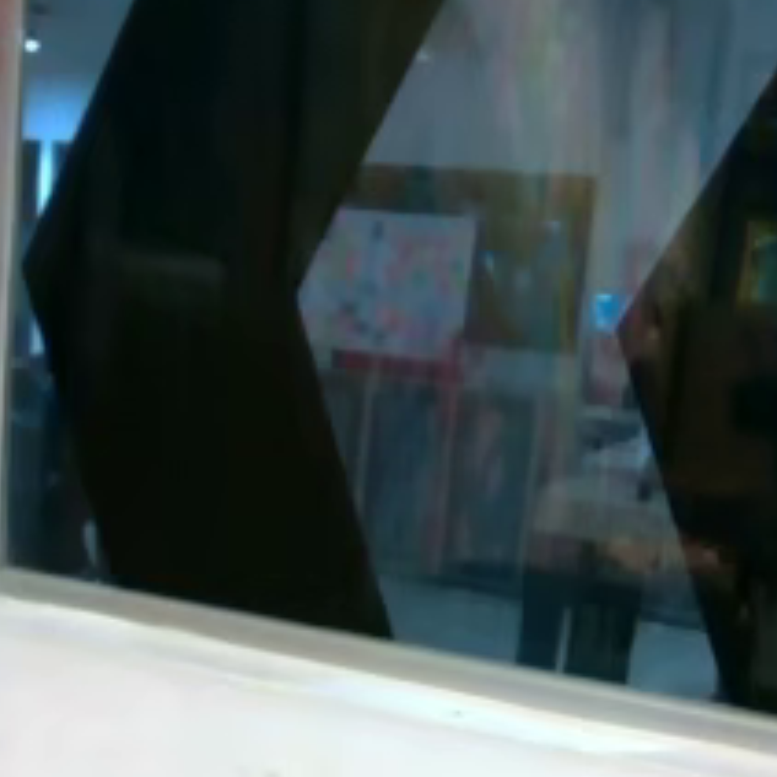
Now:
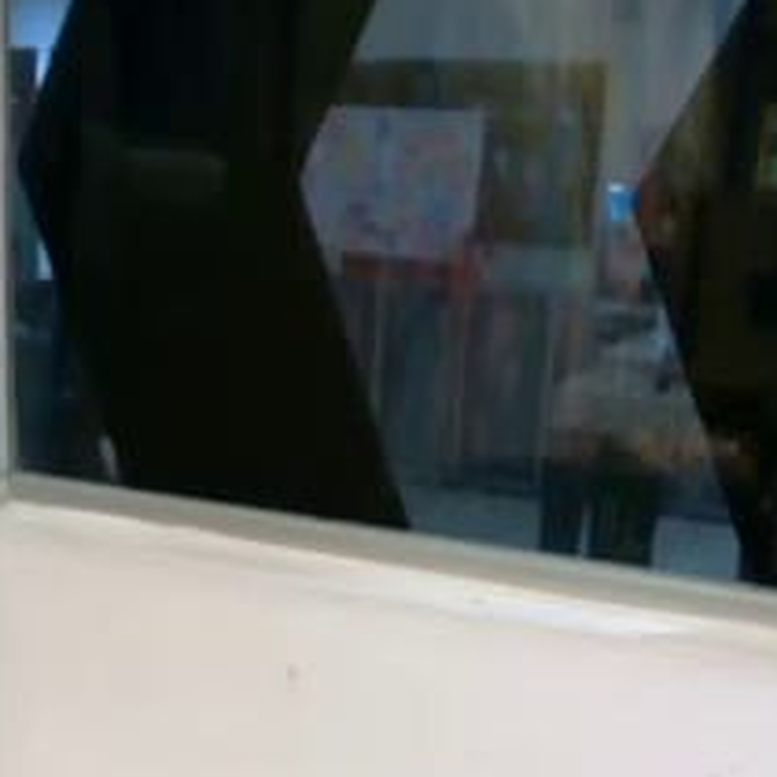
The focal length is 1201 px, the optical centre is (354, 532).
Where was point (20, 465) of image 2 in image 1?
[8, 561]
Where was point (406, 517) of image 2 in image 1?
[388, 623]
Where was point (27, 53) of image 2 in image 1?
[35, 150]
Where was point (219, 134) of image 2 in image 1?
[221, 249]
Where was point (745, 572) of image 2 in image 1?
[721, 689]
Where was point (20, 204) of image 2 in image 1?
[22, 305]
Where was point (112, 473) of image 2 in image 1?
[98, 571]
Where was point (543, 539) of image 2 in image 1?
[521, 650]
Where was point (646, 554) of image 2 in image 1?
[623, 668]
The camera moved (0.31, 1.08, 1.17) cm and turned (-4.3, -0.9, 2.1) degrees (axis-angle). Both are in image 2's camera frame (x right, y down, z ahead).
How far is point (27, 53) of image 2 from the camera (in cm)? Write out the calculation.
Match in image 1: (35, 150)
Lens distortion: small
Without the rotation = (35, 150) rotated by (4.3, 0.9, -2.1) degrees = (31, 62)
Parallax in y = 62 − 53 = 9 px, too small to triangulate
Depth ≈ 75.1 cm
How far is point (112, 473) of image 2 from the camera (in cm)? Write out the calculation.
Match in image 1: (98, 571)
Lens distortion: small
Without the rotation = (98, 571) rotated by (4.3, 0.9, -2.1) degrees = (118, 490)
Parallax in y = 490 − 473 = 17 px
Pixels from centre = 490 − 532 = -42 px
Depth = (focal length × move down − pixels from centre × move ahead) ÷ parallax = (1201 × 1.08 − (-42) × 1.17) ÷ 17 = (1297.08 − (-49.14)) ÷ 17 = 1346.22 ÷ 17 = 79.2 cm
